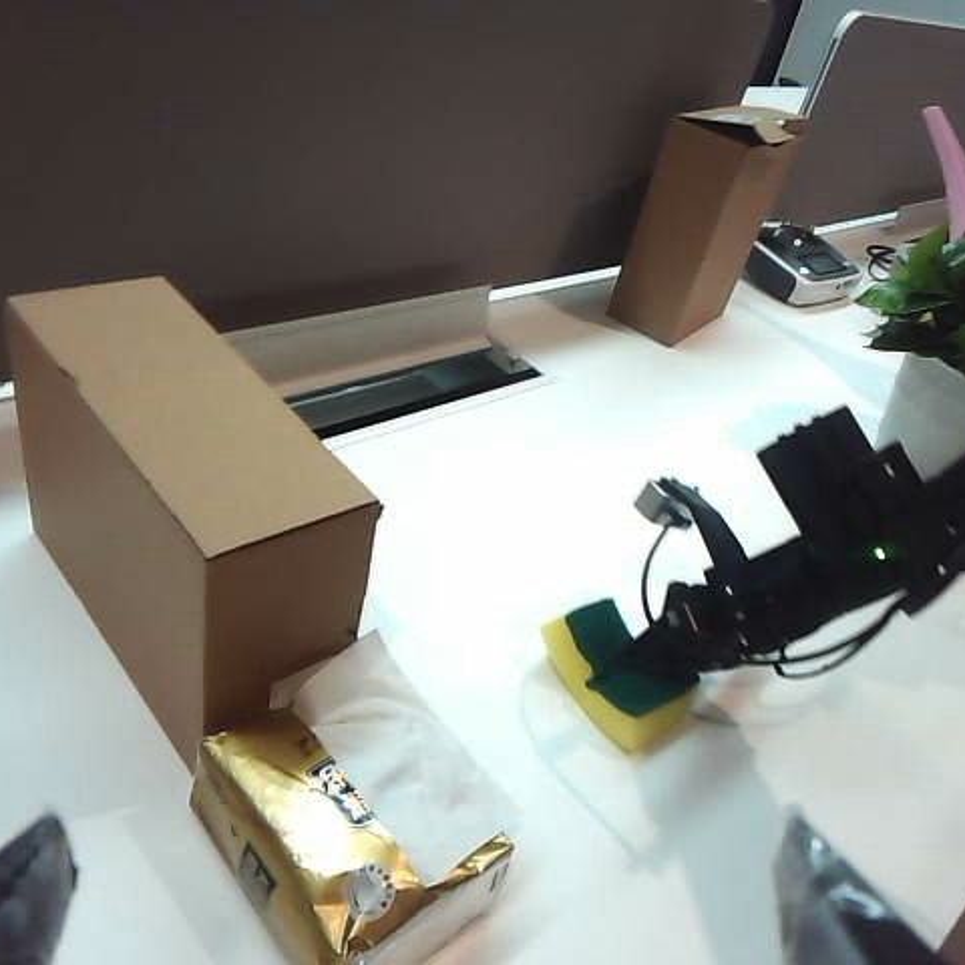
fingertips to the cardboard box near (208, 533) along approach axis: 273 mm
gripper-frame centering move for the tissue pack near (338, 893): 69 mm to the left; 276 mm down
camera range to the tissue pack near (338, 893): 406 mm
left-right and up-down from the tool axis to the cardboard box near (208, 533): 125 mm to the left; 133 mm down
